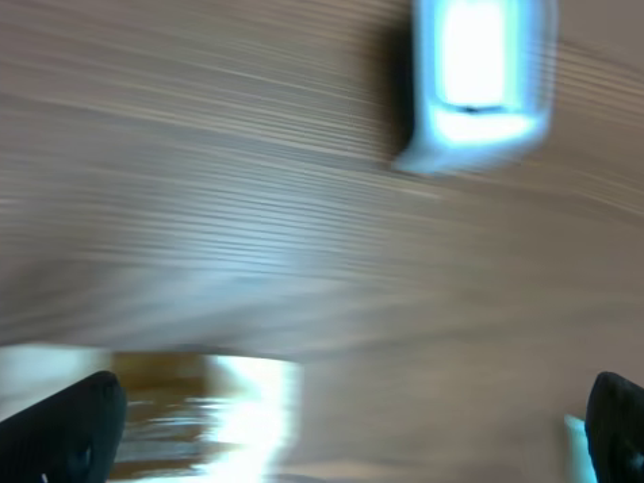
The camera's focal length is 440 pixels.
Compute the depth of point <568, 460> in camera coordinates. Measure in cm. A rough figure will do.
36cm.

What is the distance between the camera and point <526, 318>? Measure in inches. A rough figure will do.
14in.

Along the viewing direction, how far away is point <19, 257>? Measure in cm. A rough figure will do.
25cm.

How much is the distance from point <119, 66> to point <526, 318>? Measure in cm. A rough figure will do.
36cm.

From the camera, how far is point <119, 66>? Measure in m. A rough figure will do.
0.27m.

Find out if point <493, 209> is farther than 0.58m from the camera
Nope.

